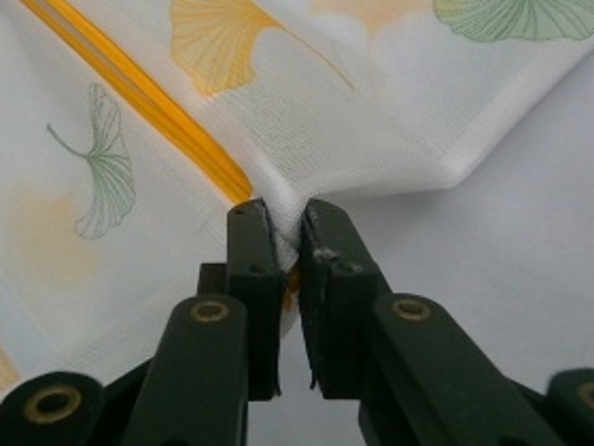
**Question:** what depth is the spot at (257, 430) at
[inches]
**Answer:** 6 in

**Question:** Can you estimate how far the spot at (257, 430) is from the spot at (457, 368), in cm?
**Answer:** 10 cm

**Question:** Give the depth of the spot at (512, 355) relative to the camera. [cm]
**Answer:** 14 cm

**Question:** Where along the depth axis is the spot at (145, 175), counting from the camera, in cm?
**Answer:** 17 cm

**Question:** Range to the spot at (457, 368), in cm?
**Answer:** 6 cm

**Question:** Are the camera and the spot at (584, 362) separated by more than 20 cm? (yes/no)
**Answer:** no

